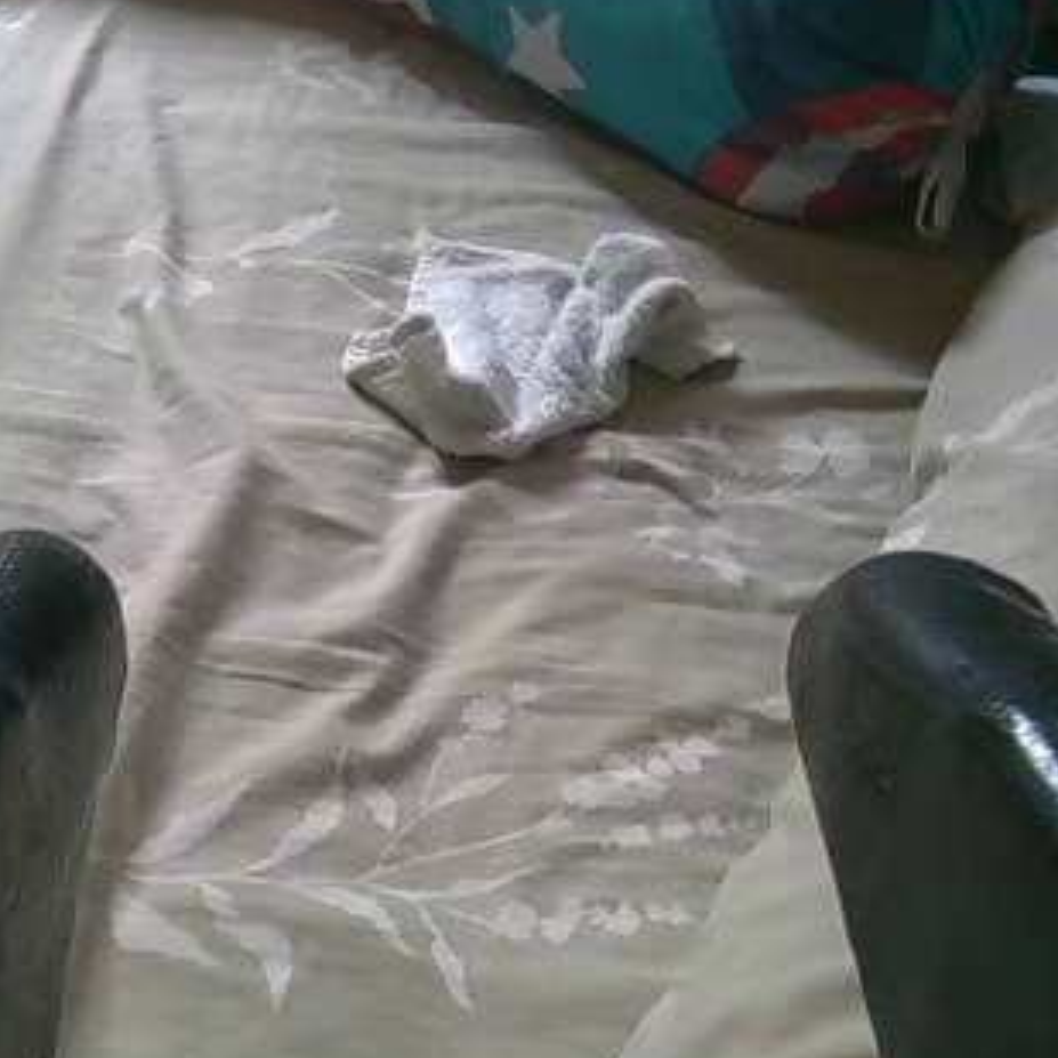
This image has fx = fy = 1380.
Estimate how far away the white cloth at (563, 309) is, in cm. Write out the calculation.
Actual size ≈ 17.1 cm
Endpoints: (367, 400), (675, 258)
Size in the image = √((675 - 367)² + (400 - 258)²) = 339 px
Distance = focal length · actual size / size in the image = 1380 · 17.1 / 339 = 69.6 cm
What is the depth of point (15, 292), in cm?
70.0
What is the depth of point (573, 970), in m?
0.442
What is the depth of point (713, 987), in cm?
34.8
